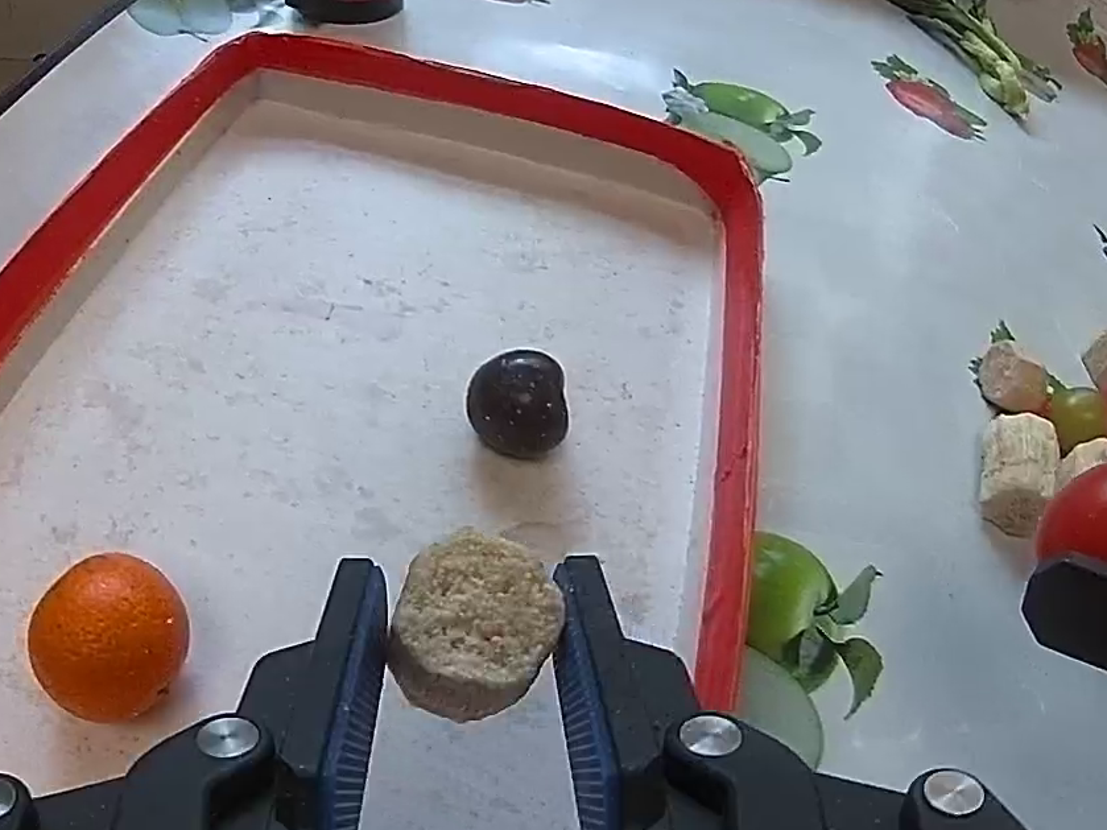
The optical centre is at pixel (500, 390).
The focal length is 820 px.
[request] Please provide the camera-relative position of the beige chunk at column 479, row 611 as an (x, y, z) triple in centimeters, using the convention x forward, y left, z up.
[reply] (10.9, -0.2, -3.3)
